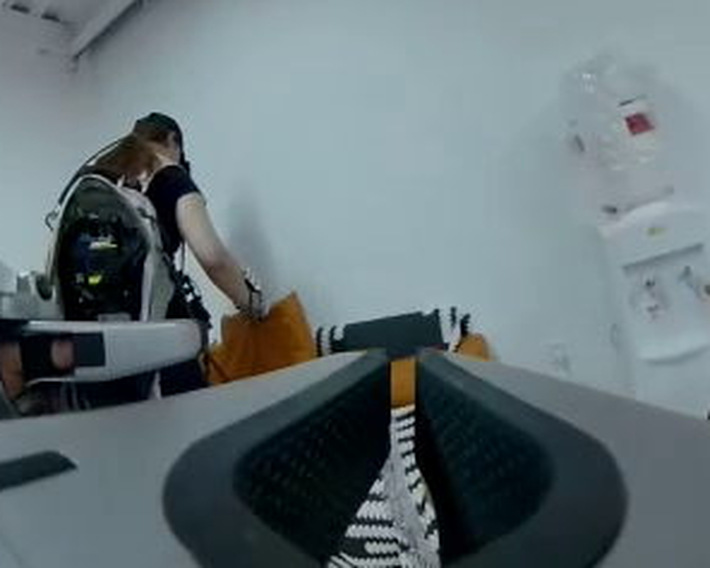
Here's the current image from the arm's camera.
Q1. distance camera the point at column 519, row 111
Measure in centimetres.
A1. 105.4 centimetres

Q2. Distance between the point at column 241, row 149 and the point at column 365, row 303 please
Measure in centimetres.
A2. 91.7 centimetres

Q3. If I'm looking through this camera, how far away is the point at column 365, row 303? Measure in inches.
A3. 59.6 inches

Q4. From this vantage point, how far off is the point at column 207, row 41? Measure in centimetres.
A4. 159.1 centimetres

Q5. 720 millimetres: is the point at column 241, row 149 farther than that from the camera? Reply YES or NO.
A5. YES

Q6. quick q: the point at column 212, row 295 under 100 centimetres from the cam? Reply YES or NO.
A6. NO

